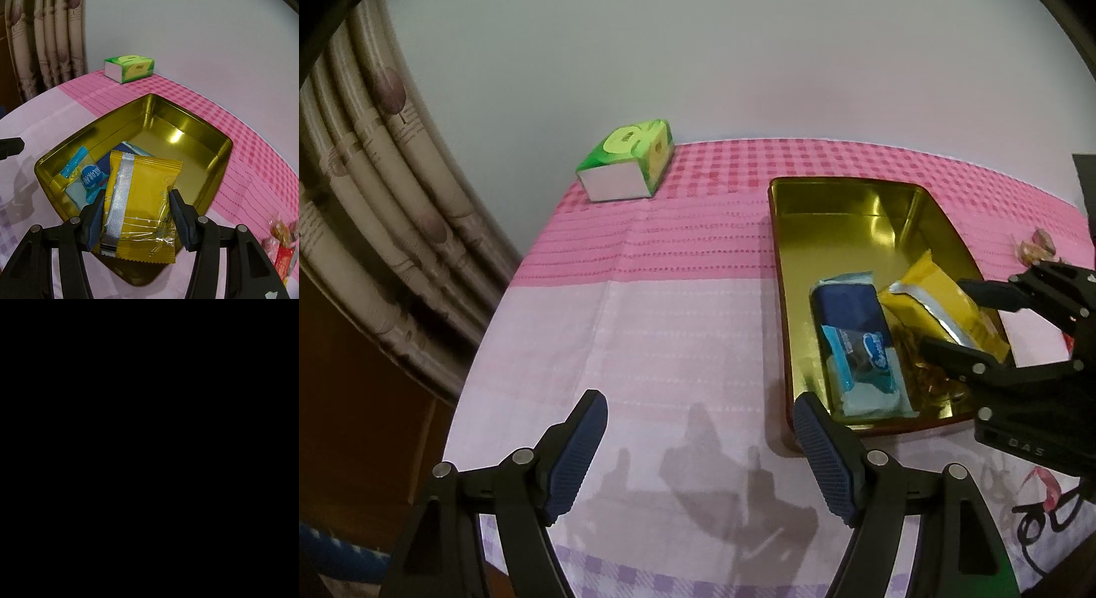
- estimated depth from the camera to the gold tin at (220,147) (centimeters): 22.0
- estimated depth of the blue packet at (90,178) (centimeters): 13.6
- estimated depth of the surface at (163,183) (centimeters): 11.5
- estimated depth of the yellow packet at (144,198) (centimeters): 10.3
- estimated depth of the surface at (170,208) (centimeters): 10.2
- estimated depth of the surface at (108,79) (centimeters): 37.7
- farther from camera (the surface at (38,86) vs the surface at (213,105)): surface at (38,86)
